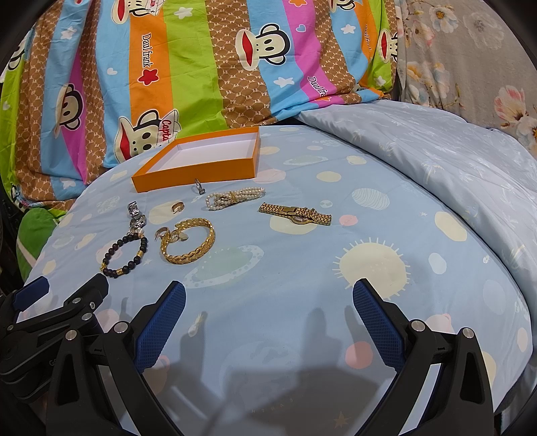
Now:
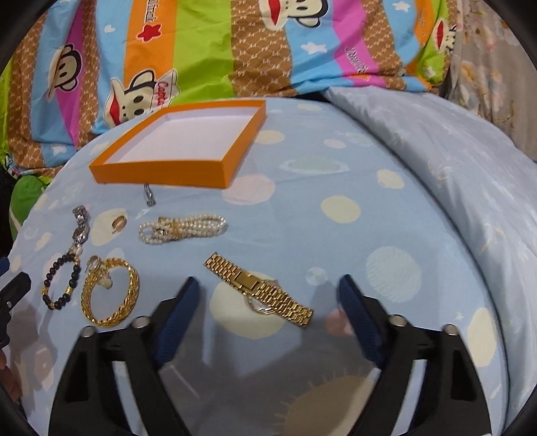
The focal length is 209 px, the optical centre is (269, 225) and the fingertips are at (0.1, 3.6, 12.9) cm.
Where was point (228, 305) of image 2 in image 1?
[280, 224]
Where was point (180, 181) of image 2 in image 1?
[218, 178]
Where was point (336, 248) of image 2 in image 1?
[333, 192]
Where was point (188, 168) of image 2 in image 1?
[227, 165]
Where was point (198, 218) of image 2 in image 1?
[246, 189]
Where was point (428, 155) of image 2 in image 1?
[379, 140]
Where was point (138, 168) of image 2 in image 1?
[181, 172]
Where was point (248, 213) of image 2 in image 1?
[274, 185]
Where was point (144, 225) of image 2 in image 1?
[208, 197]
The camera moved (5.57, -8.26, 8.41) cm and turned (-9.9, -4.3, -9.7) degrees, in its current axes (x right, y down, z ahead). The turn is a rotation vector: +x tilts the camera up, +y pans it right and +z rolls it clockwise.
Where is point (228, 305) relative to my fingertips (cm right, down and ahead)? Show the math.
Same point in image 1: (280, 224)
Lens distortion: small
With the camera's turn undone = (280, 224) rotated by (9.9, 4.3, 9.7) degrees = (299, 191)
Shift in y = 191 − 305 = -114 px
Pixels from centre = 191 − 225 = -34 px
Depth = (focal length × move down − pixels from centre × move ahead) / shift = (209 × (-8.26) − (-34) × 8.41) / (-114) = (-1726.34 − (-285.94)) / (-114) = -1440.4 / (-114) = 12.6 cm
Right of the camera ≈ -2.7 cm
Down from the camera ≈ 5.2 cm
Offset = (right, down, depth) − fingertips = (-2.7, 5.2, 12.6) − (0.1, 3.6, 12.9) = (-2.8, 1.6, -0.3) cm
Would the fingertips close on that exact spot? maybe
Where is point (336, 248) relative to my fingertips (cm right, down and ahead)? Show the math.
Same point in image 1: (333, 192)
Lens distortion: small
With the camera's turn undone = (333, 192) rotated by (9.9, 4.3, 9.7) degrees = (362, 166)
Shift in y = 166 − 248 = -82 px
Pixels from centre = 166 − 225 = -59 px
Depth = (focal length × move down − pixels from centre × move ahead) / shift = (209 × (-8.26) − (-59) × 8.41) / (-82) = (-1726.34 − (-496.19)) / (-82) = -1230.15 / (-82) = 15.0 cm
Right of the camera ≈ 5.0 cm
Down from the camera ≈ 1.7 cm
Offset = (right, down, depth) − fingertips = (5.0, 1.7, 15.0) − (0.1, 3.6, 12.9) = (4.9, -1.9, 2.1) cm
Would the fingertips close on that exact spot? no
